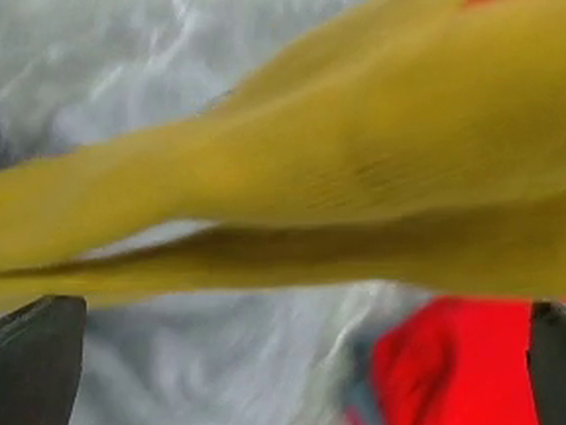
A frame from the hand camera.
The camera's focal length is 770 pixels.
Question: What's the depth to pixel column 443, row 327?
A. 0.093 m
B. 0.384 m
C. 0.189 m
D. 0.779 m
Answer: B

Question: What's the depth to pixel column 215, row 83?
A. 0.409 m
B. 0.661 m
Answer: A

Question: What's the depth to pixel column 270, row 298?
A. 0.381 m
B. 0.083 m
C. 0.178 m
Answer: A

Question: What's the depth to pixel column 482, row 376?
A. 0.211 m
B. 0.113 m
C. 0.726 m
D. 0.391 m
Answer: D

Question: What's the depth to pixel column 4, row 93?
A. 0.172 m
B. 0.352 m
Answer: B

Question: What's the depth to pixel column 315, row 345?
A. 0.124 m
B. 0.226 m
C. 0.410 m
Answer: C

